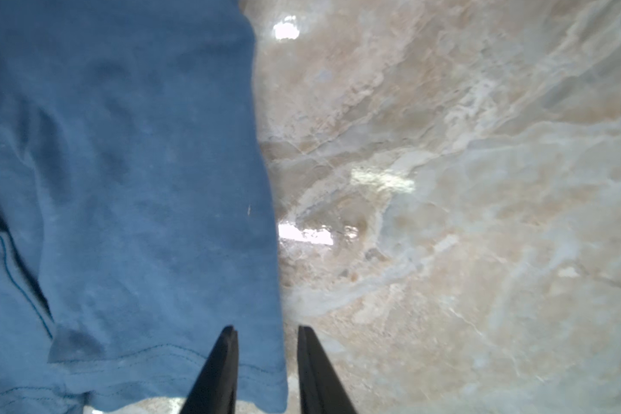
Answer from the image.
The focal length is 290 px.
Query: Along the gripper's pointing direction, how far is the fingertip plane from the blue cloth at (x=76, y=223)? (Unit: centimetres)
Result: Still 4.1 centimetres.
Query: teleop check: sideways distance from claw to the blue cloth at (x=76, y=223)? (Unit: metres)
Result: Approximately 0.087 metres to the left.
